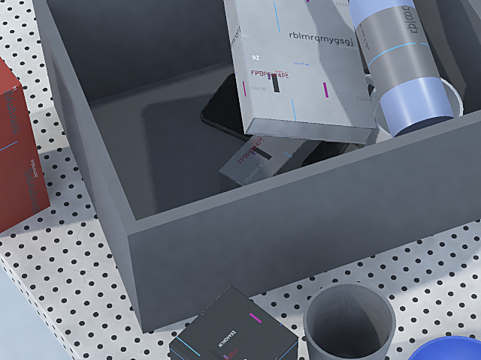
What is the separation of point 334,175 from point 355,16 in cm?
17.3

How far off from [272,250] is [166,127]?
0.24m

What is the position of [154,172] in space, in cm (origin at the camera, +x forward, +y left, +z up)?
(135.9, 8.9, 0.8)

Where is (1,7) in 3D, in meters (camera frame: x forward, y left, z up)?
(1.503, 0.273, 0.197)

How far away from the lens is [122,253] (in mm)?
1196

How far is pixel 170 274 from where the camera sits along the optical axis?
1187 millimetres

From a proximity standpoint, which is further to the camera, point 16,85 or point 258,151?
point 258,151

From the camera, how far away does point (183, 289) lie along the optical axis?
47.89 inches

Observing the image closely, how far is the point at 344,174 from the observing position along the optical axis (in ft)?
3.82

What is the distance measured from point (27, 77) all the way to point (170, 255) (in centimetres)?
37.2

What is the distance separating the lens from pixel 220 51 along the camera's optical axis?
143.0cm

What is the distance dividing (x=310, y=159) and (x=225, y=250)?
0.20 metres

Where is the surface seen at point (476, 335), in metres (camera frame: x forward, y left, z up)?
(1.244, -0.222, -0.147)

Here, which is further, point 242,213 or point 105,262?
point 105,262

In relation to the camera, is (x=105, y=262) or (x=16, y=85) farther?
(x=105, y=262)

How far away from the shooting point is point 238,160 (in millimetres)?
1317

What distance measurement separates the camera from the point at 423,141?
46.07 inches

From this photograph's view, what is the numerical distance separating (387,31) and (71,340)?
415mm

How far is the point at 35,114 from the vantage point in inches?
55.54

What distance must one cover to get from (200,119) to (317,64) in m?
0.18

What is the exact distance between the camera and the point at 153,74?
4.656 ft
